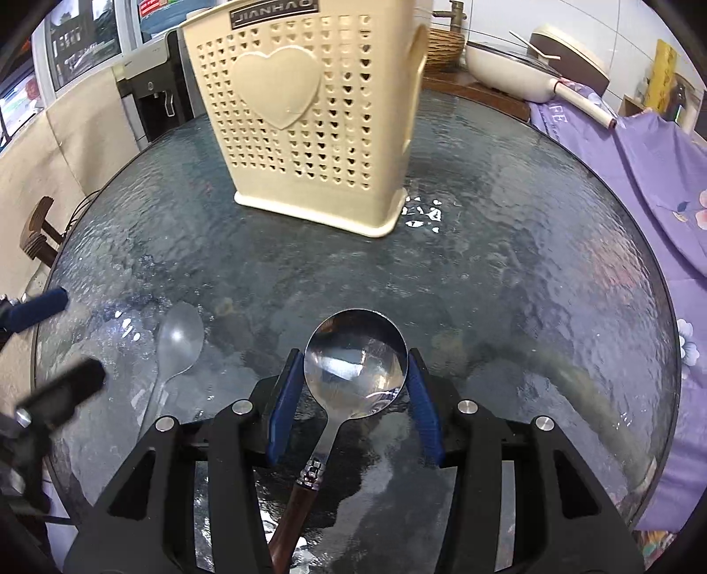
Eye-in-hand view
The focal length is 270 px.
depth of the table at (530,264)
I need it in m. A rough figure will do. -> around 0.17 meters
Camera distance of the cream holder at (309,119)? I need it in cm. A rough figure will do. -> around 13 centimeters
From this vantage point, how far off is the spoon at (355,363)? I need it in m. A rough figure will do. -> around 0.11 meters
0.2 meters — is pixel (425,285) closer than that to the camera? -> yes
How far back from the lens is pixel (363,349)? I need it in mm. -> around 114 millimeters
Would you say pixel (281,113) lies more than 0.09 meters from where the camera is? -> yes
